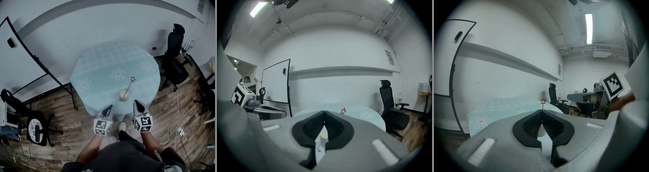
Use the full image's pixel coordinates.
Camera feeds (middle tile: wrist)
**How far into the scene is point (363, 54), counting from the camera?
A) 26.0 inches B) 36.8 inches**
B) 36.8 inches

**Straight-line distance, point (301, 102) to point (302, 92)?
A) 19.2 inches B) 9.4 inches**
B) 9.4 inches

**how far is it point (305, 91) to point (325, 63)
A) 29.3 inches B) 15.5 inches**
A) 29.3 inches

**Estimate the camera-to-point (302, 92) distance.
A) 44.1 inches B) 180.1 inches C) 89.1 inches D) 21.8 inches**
A) 44.1 inches

